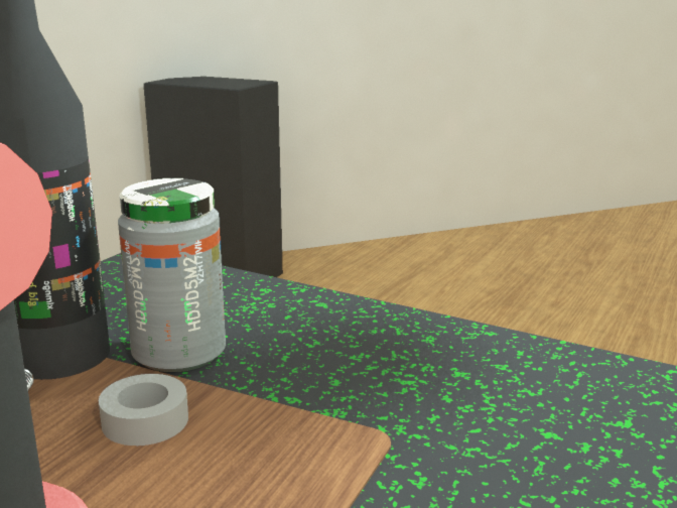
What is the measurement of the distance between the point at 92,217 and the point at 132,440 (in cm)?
16.5

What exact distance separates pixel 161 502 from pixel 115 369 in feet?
0.530

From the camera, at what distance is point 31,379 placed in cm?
50.8

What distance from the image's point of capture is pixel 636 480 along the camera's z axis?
17.27 inches

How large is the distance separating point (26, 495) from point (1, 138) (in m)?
0.249

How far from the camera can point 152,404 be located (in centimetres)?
49.9

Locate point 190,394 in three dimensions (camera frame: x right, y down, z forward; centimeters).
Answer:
(-10.1, 9.6, 51.6)

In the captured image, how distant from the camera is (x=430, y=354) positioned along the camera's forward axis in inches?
22.79

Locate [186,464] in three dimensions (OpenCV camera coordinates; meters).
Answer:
(-0.089, 0.123, 0.443)

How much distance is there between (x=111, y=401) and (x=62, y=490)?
109 mm

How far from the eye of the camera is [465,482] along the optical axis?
0.434 metres

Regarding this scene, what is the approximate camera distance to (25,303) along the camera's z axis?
20.19 inches

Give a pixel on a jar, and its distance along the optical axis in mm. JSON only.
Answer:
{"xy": [172, 273], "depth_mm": 513}

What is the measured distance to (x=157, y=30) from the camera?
2.654 meters

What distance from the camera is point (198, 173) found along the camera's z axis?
261.6 cm
